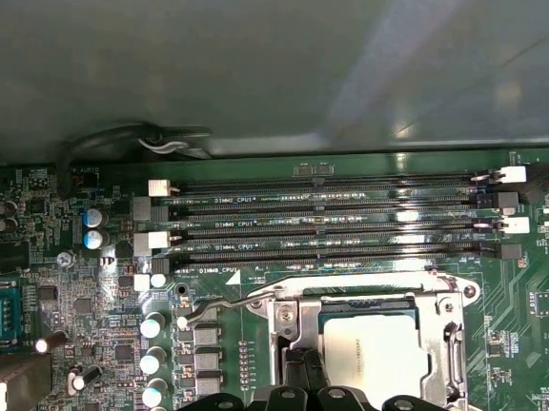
### Is it more than 7 centimetres from the camera to the cpu cover at (x=449, y=338)? Return a boolean.
true

### In the actual world, the locking lever at (x=222, y=303) is how far from the cpu cover at (x=449, y=338)? Roughly is fine. Spell it out.
ten centimetres

### Guess how far the point at (x=149, y=398) is from the lens. Roughly is fine. Spell it out.
fifteen centimetres

### Looking at this photo, would you say the point at (x=313, y=127) is nearer to the camera than the point at (x=247, y=336)? Return a boolean.
true

### From the camera's point of view, is the locking lever at (x=222, y=303) more than 10 centimetres away? Return a boolean.
true

### depth of the point at (x=211, y=295)
Roughly is fine. Spell it out.
sixteen centimetres

